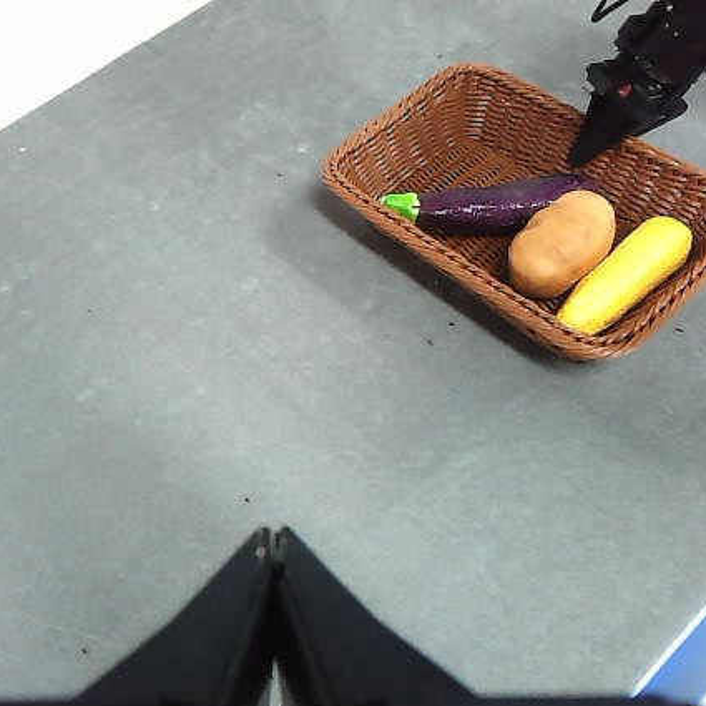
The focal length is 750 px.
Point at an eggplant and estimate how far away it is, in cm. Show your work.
Pixel: (495, 208)
Endpoints: (488, 187), (494, 233)
Size in pixels = √((494 − 488)² + (233 − 187)²) = 46 px
Real size ≈ 3.7 cm
Distance = focal length × real size / size in pixels = 750 × 3.7 / 46 = 60.3 cm
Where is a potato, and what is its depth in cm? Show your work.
Pixel: (565, 240)
Endpoints: (512, 284), (608, 203)
Size in pixels = √((608 − 512)² + (284 − 203)²) = 126 px
Real size ≈ 9.2 cm
Distance = focal length × real size / size in pixels = 750 × 9.2 / 126 = 54.8 cm
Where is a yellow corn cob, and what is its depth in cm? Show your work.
Pixel: (653, 250)
Endpoints: (606, 256), (643, 294)
Size in pixels = √((643 − 606)² + (294 − 256)²) = 53 px
Real size ≈ 3.8 cm
Distance = focal length × real size / size in pixels = 750 × 3.8 / 53 = 53.8 cm
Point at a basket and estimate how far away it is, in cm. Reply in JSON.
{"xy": [477, 125], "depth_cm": 68.6}
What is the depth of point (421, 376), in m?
0.572
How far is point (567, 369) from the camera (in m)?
0.558
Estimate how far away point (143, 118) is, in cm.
79.3
